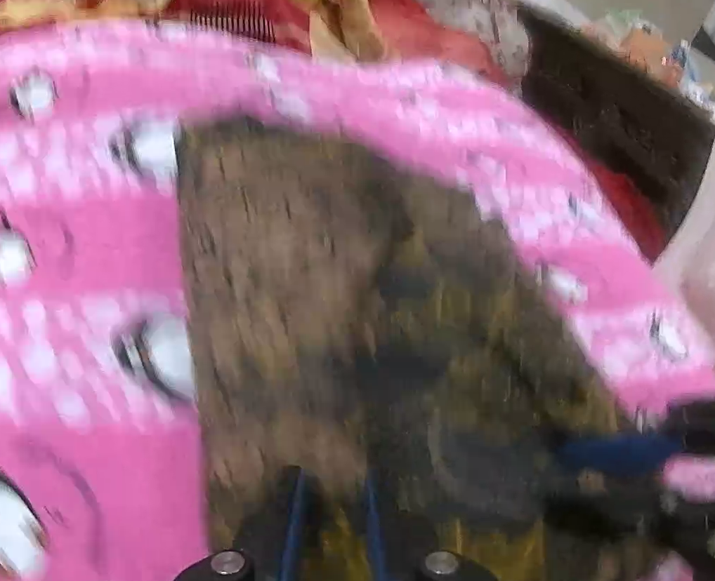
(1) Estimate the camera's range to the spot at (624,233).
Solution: About 39.1 cm.
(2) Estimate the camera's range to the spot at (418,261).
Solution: About 19.2 cm.
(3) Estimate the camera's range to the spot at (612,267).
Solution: About 33.9 cm.
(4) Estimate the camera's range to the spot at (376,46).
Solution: About 76.9 cm.
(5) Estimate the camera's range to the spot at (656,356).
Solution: About 28.9 cm.
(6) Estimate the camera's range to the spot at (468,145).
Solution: About 39.5 cm.
